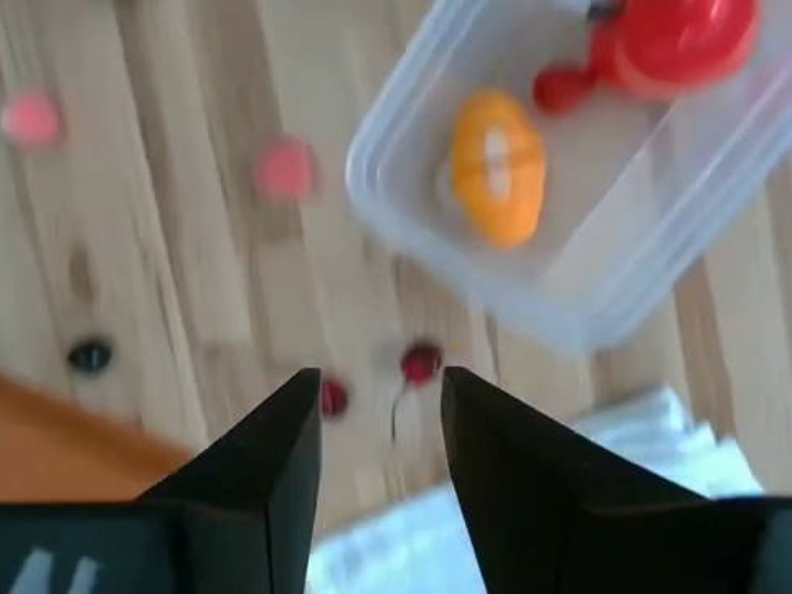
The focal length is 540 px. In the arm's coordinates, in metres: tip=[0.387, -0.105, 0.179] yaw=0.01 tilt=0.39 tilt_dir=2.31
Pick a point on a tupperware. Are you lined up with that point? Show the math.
Tupperware: pixel (575, 182)
Where the gripper would land: (449, 308)
Error right in the image ≈ 0.060 m
Error up in the image ≈ 0.064 m
Image right, in the arm's axes = (cos(yaw), sin(yaw)) = (cos(0.01), sin(0.01)) = (1.000, 0.010)
Image up, in the arm's axes = (-sin(yaw), cos(yaw)) = (-0.010, 1.000)
Move = error right × image right + error up × image up = 0.060 × (1.000, 0.010) + 0.064 × (-0.010, 1.000) = (0.059, 0.065) m
Goal = tip + move = (0.387, -0.105) + (0.059, 0.065) = (0.446, -0.040) m
Length of the move = √(0.059² + 0.065²) = 0.088 m
Lined up (within 0.02 m)? 0.088 ≥ 0.02, so no
